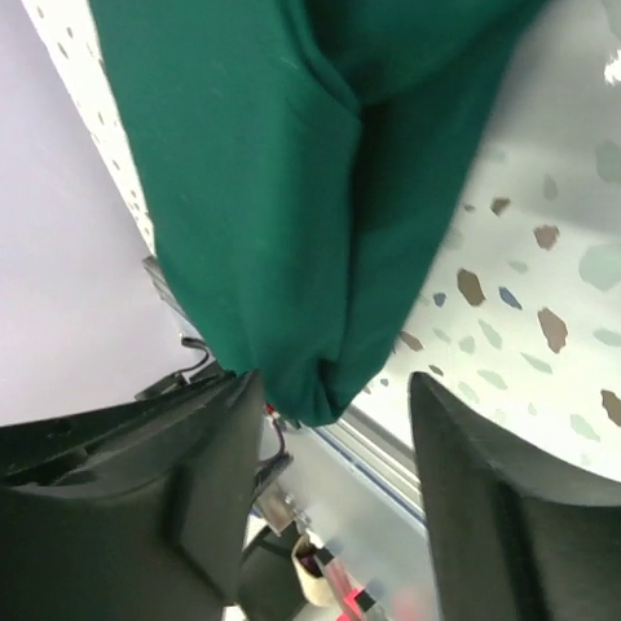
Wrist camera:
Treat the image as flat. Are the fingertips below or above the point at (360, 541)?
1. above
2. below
1
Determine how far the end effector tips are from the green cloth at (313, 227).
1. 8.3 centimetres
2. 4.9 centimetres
2
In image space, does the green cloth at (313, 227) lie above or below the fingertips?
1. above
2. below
1
